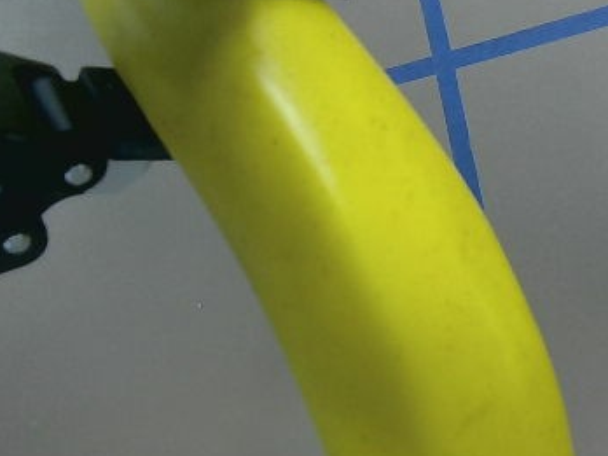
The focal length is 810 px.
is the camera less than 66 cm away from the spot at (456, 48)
Yes.
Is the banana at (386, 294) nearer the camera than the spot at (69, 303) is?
Yes.
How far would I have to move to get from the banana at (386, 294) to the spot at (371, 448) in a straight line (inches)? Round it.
1 in or so.
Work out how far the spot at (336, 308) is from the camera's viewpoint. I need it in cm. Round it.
Estimated at 13 cm.
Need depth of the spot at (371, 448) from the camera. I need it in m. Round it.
Around 0.13 m.
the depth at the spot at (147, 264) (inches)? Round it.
Somewhere near 18 in.
